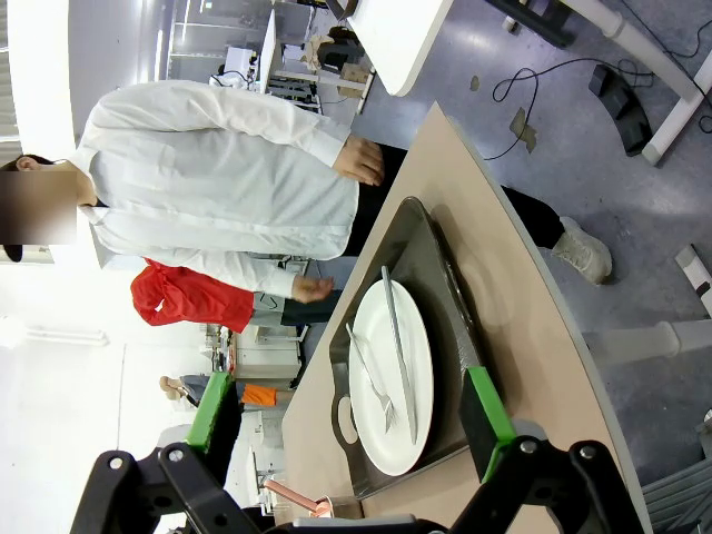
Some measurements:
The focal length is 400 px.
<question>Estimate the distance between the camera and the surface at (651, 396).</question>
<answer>2.9 ft.</answer>
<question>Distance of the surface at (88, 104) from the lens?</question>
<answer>9.4 ft.</answer>
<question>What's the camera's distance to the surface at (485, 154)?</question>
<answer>5.5 ft.</answer>
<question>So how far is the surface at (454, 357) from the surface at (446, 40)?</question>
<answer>7.0 ft.</answer>
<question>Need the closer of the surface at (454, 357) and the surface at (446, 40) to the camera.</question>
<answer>The surface at (454, 357).</answer>
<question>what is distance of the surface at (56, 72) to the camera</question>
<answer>7.1 ft.</answer>
